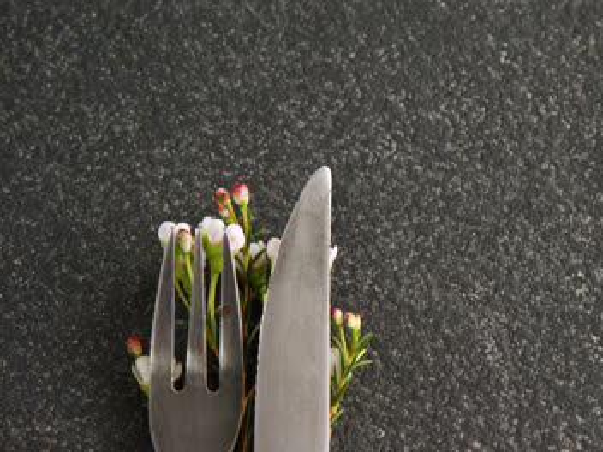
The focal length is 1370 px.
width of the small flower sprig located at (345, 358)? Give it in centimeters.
Around 1.2 centimeters.

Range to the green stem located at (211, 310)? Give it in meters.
Around 0.387 meters.

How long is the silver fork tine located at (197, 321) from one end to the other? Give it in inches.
Around 1.7 inches.

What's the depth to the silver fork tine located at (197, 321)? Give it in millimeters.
Around 377 millimeters.

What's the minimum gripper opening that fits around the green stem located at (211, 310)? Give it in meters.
Around 0.002 meters.

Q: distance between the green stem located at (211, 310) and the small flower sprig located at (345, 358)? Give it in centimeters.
Around 4.0 centimeters.

